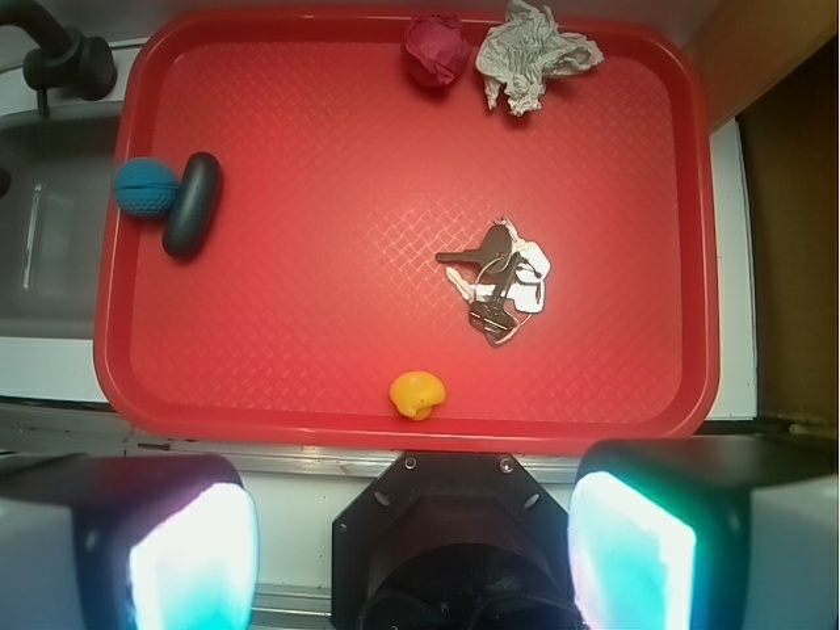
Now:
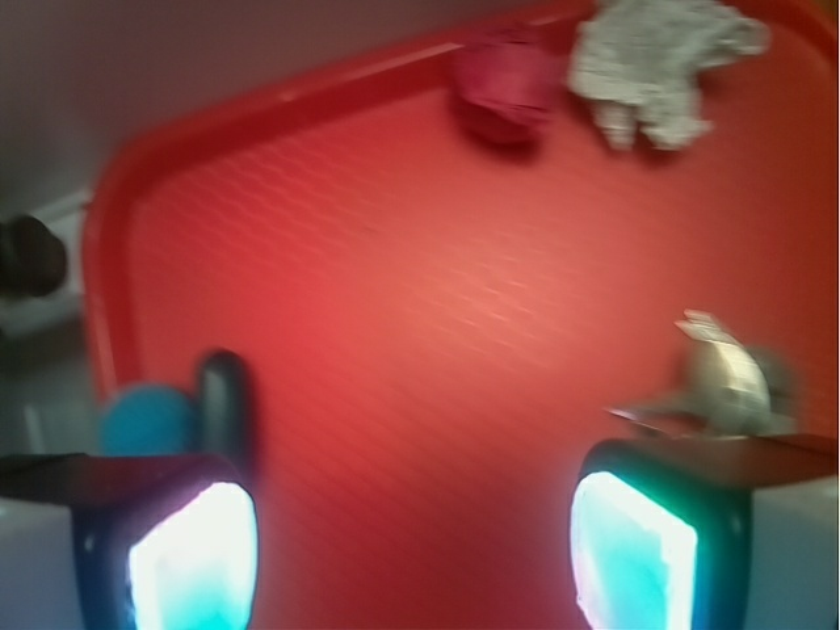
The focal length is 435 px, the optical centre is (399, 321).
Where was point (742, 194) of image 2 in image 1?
[559, 158]
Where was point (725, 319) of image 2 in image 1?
[523, 226]
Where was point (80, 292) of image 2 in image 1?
[120, 99]
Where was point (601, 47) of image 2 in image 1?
[496, 44]
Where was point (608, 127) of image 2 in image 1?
[489, 94]
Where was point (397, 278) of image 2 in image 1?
[335, 148]
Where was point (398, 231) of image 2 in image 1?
[345, 120]
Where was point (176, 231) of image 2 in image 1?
[200, 80]
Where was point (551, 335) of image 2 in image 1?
[418, 206]
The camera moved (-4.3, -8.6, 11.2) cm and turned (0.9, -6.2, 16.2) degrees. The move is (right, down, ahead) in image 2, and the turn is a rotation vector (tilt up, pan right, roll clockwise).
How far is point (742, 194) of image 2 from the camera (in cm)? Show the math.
In image 1: (559, 158)
Lens distortion: too large to triangulate
Depth ≈ 18.1 cm
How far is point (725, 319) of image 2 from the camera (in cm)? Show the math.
In image 1: (523, 226)
Lens distortion: too large to triangulate
Depth ≈ 17.8 cm
